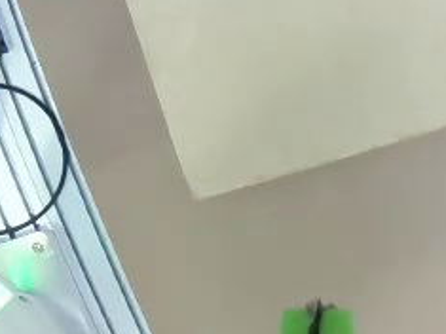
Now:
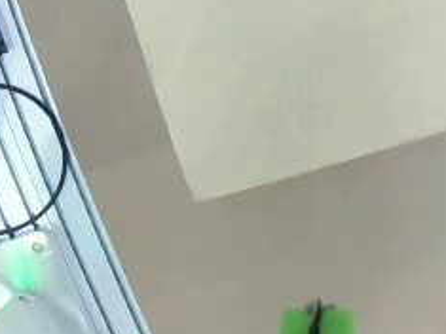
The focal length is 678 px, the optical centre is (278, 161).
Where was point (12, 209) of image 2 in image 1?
[12, 209]
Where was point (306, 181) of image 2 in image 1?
[306, 180]
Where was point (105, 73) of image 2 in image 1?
[105, 72]
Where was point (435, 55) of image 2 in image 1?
[435, 54]
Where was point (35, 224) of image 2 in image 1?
[35, 224]
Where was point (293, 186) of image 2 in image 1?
[293, 186]
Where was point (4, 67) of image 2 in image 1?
[4, 67]
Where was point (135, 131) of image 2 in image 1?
[135, 131]
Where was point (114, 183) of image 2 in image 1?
[115, 182]
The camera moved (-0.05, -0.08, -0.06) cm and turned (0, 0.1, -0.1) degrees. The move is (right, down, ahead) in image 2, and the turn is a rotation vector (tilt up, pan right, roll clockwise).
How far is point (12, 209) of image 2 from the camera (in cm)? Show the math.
Match in image 1: (12, 209)
Lens distortion: too large to triangulate
Estimated depth ≈ 63.1 cm
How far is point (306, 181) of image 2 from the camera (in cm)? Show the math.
Match in image 1: (306, 180)
Lens distortion: small
Corrected for the turn = (306, 180) rotated by (0, -0.1, 0.1) degrees = (305, 180)
Disparity in x = 305 - 306 = -1 px, too small to triangulate
Estimated depth ≈ 46.6 cm
